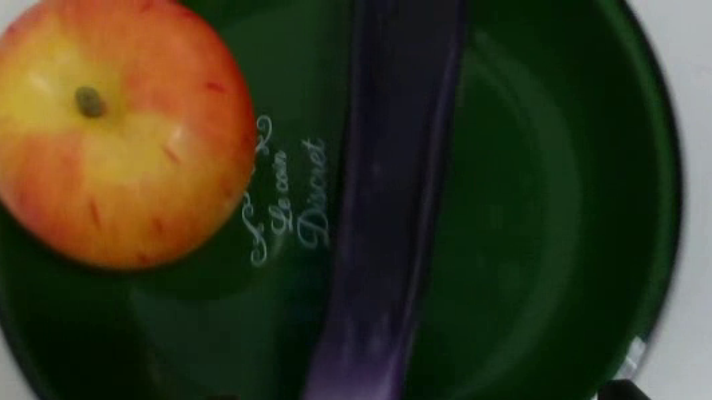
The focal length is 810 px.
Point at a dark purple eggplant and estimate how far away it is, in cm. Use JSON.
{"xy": [407, 40], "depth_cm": 22.6}
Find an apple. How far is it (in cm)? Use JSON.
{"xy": [115, 126], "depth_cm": 22.1}
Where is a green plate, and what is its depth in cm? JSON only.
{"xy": [556, 246], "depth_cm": 24.9}
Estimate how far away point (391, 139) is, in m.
0.22
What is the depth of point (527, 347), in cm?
24.6
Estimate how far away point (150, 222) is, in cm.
22.9
